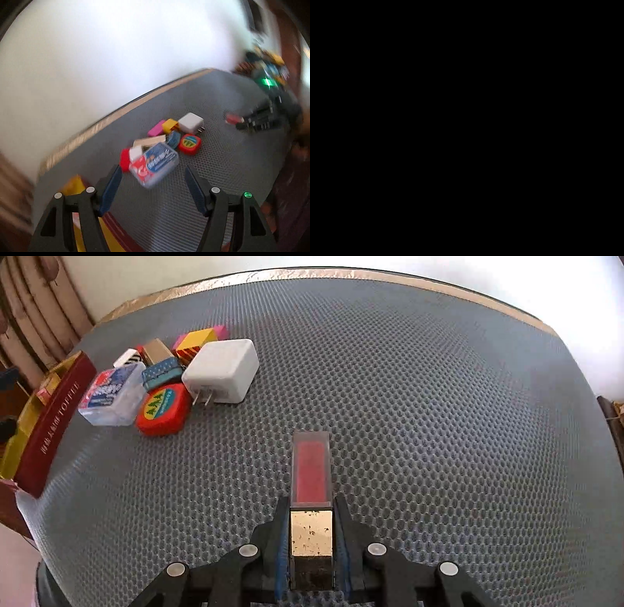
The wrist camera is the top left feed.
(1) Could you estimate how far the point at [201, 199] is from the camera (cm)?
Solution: 7.0 centimetres
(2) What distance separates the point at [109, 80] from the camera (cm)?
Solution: 45.4 centimetres
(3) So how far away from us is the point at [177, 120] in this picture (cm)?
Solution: 34.7 centimetres
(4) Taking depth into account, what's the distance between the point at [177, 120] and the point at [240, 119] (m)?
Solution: 0.190 metres
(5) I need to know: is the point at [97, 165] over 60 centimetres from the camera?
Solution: no
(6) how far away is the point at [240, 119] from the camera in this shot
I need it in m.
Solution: 0.262 metres
